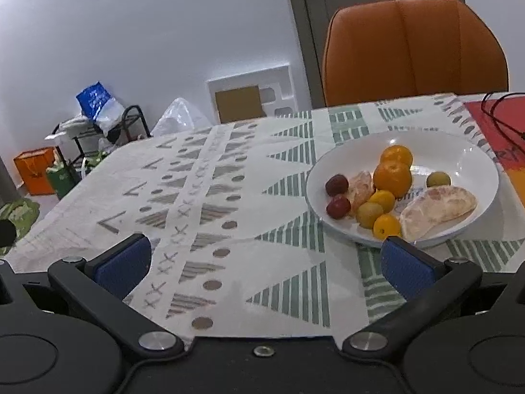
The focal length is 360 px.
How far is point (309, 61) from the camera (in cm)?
177.0
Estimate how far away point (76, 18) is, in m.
1.83
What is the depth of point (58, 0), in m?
1.79
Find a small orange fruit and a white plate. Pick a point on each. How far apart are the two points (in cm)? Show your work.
Small orange fruit: pixel (391, 175), depth: about 35.2 cm
White plate: pixel (471, 169), depth: about 33.8 cm
Difference in the image plane: about 9.1 cm
Depth difference = 35.2 - 33.8 = 1.4 cm
Total distance = sqrt(difference in the image plane^2 + depth difference^2) = sqrt(9.1^2 + 1.4^2) = 9.2 cm
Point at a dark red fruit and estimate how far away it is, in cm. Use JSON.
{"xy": [338, 184], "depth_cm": 37.1}
